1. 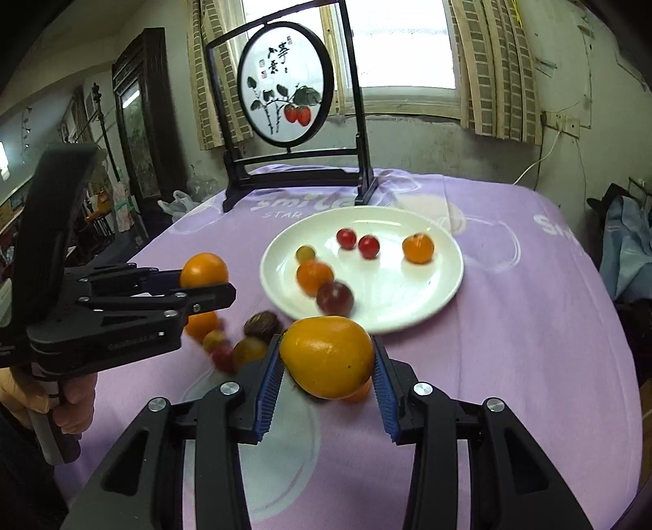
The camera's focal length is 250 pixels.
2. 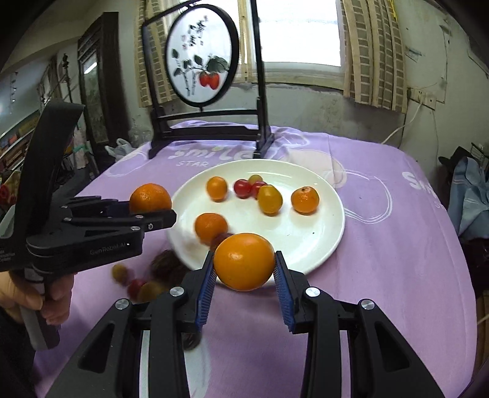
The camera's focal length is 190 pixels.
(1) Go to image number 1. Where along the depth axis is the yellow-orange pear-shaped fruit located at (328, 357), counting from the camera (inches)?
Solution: The depth is 3.6 inches.
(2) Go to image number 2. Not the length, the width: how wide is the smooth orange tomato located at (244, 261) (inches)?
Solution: roughly 1.4 inches
